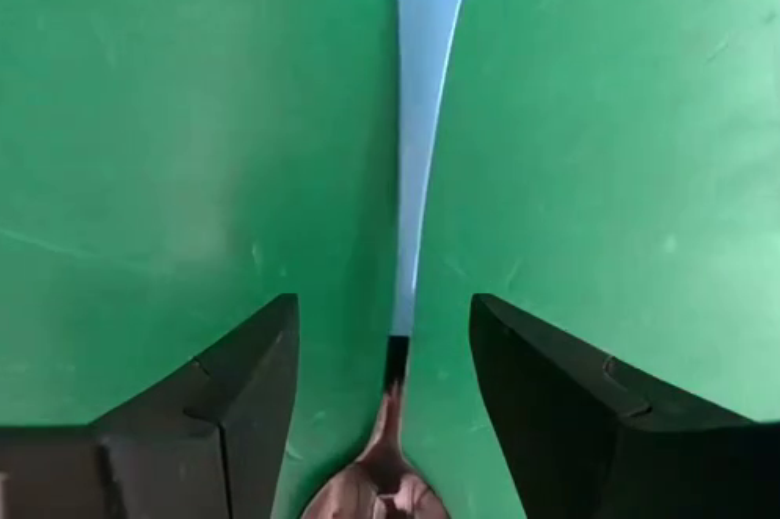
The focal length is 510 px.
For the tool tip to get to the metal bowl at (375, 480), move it 0.4 cm left, 4.2 cm down and 0.3 cm back.
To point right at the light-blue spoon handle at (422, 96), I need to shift 0.7 cm right and 4.3 cm up.
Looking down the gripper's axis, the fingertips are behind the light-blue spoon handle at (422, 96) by 2.9 cm.
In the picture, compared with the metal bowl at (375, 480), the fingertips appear higher.
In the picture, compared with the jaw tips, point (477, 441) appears lower.
